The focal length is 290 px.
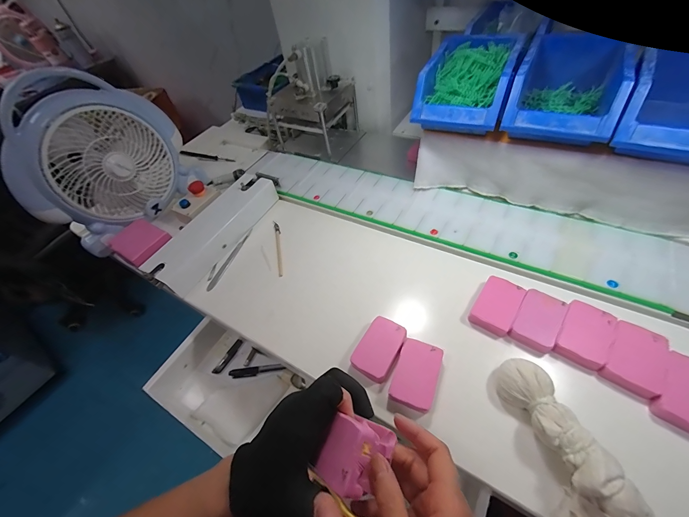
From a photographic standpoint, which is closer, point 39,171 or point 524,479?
point 524,479

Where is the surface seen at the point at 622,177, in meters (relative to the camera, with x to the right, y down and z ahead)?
(0.368, -0.108, 0.390)

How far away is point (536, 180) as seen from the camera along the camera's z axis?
450mm

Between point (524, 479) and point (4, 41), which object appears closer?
point (524, 479)

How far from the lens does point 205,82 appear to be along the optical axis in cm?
132.6

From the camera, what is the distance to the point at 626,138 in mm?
344

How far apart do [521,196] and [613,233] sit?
0.13m

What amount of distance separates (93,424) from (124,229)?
132.9 centimetres

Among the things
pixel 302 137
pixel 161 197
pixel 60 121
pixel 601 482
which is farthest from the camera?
pixel 302 137

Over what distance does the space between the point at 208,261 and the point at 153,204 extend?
0.639 ft

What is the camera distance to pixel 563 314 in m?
0.35

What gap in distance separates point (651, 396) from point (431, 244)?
286 mm

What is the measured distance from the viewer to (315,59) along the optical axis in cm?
56.8

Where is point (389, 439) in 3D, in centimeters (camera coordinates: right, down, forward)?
(3.7, 14.9, 24.1)

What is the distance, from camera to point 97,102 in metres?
0.48

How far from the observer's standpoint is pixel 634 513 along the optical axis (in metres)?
0.22

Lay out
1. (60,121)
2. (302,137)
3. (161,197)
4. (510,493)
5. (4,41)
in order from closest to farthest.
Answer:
(510,493), (60,121), (161,197), (302,137), (4,41)

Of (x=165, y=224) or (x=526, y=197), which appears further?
(x=165, y=224)

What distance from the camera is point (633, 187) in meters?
0.39

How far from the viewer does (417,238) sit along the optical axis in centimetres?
46.7

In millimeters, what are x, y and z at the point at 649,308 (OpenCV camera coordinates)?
(362, 60, 350)

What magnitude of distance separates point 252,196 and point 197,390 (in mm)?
339

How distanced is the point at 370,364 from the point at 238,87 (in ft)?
2.93
